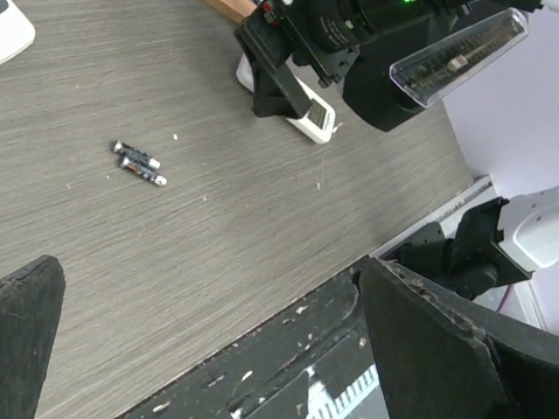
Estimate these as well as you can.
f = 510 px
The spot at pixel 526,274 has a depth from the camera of 0.527 m.
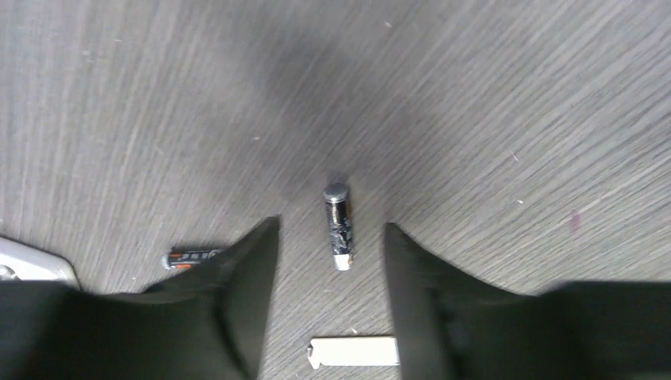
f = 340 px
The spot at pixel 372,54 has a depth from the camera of 0.121 m.
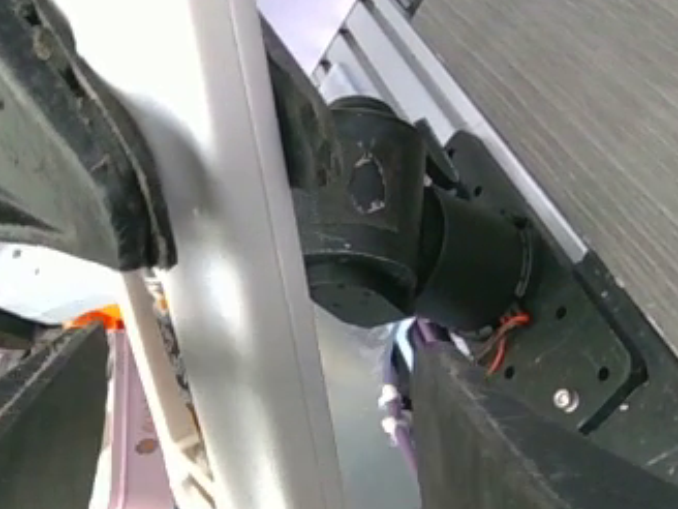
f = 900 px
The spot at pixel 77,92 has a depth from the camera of 0.123 m.
